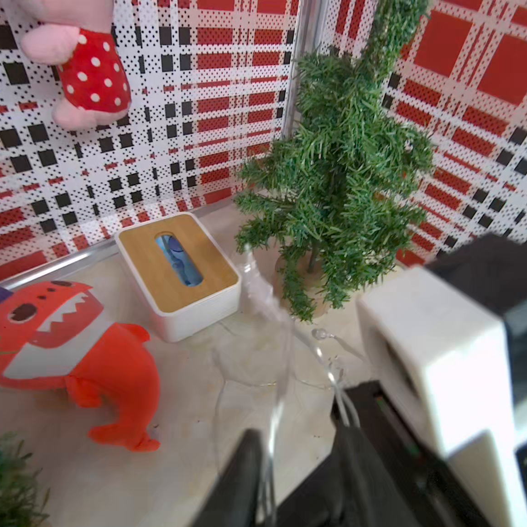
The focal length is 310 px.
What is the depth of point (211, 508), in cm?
6.5
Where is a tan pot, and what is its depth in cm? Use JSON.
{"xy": [311, 278], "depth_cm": 44.4}
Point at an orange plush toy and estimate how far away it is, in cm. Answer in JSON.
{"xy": [55, 339], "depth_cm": 31.4}
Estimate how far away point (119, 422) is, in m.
0.320
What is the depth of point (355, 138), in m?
0.322
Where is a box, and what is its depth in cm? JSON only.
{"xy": [186, 278], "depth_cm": 43.4}
